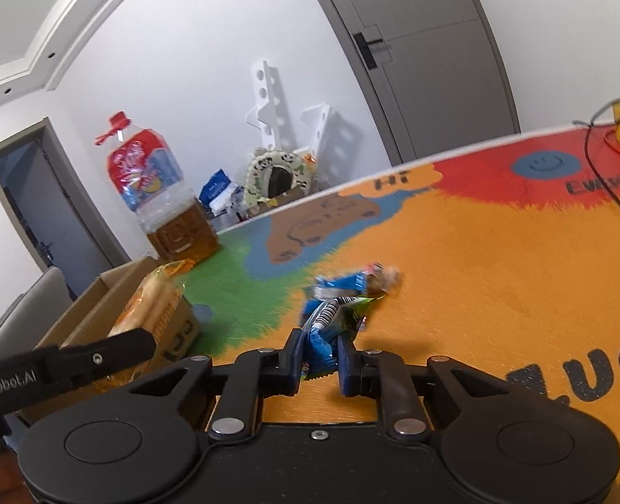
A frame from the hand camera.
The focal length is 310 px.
(1) In this image, which is closer: the blue snack packet @ (326, 329) or the spot at pixel (436, 103)?
Solution: The blue snack packet @ (326, 329).
(2) Tell me which of the spot at pixel (444, 413) and the desk @ (498, 288) is more distant from the lens.
Solution: The desk @ (498, 288) is further away.
(3) Where along the depth axis is the spot at pixel (229, 152), counting from the camera (cm)?
Solution: It's roughly 196.5 cm from the lens.
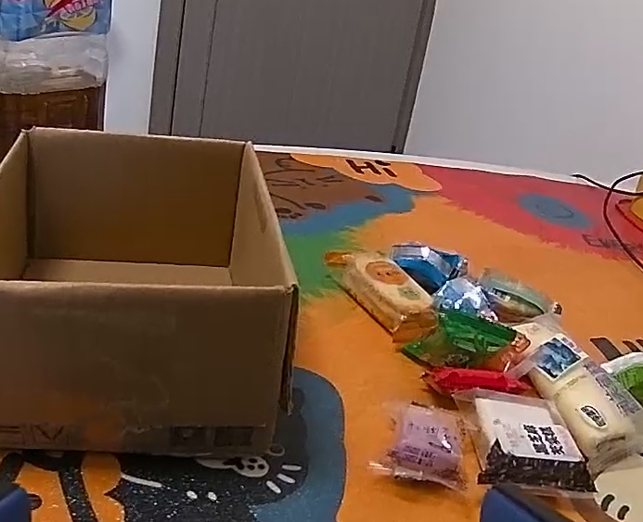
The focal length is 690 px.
(4) In this image, which is closer: the large drink bottle @ (47, 12) or the spot at pixel (371, 423)?
Solution: The spot at pixel (371, 423).
(5) Tell me which of the empty open cardboard box @ (117, 318) and the spot at pixel (490, 59) is more distant from the lens.
Solution: The spot at pixel (490, 59) is further away.
(6) Where along the depth axis is the spot at pixel (135, 27), counting from the camera (cm)?
Solution: It's roughly 193.5 cm from the lens.
